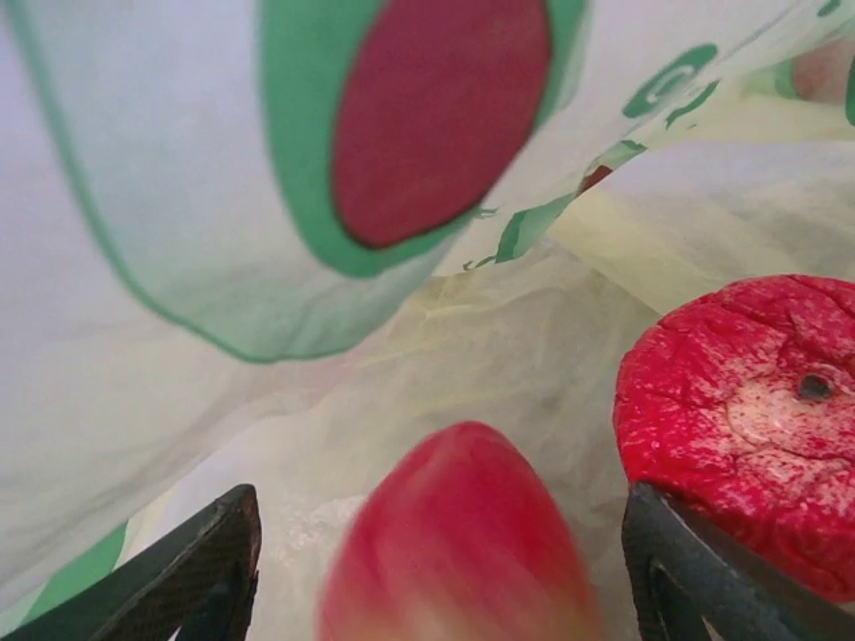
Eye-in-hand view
### The arm sets a ruler down so it separates the red fruit at (462,548) from the red apple at (755,401). Which side of the ruler is the red apple at (755,401) on in the image, left or right?
Right

### If a scanner read the photo column by column starting from the right, which would it reach first: the red apple at (755,401) or the red fruit at (462,548)?
The red apple

